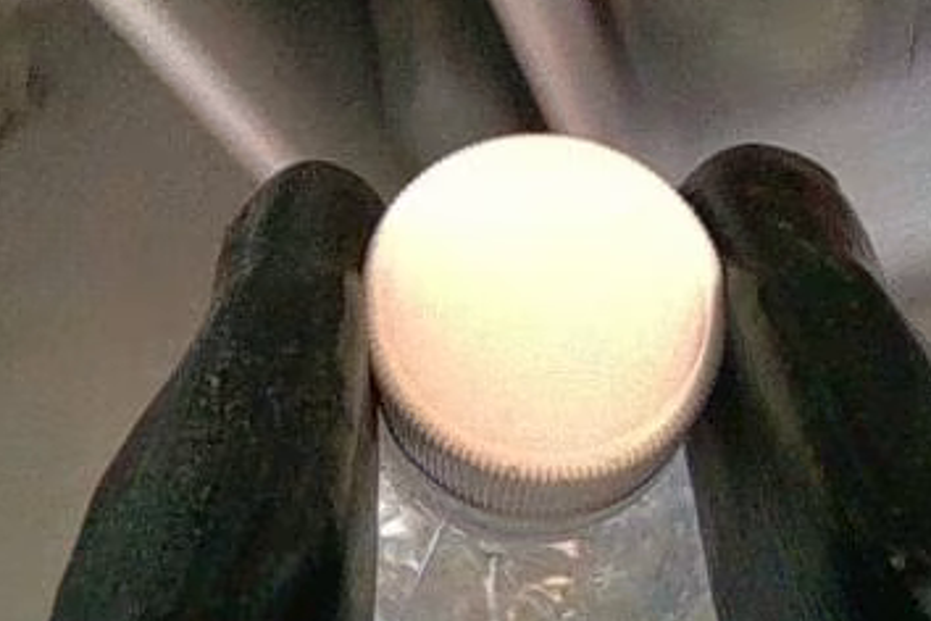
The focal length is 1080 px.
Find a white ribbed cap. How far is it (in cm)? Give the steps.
Location: (543, 277)
Opposite edges: (543, 135), (543, 517)
Size in pixels = 517 - 135 = 382 px
Physical size: about 3.0 cm
Distance = focal length * physical size / size in pixels = 1080 * 3.0 / 382 = 8.5 cm
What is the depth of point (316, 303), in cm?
7.5
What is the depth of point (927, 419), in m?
0.06
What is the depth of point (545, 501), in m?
0.08
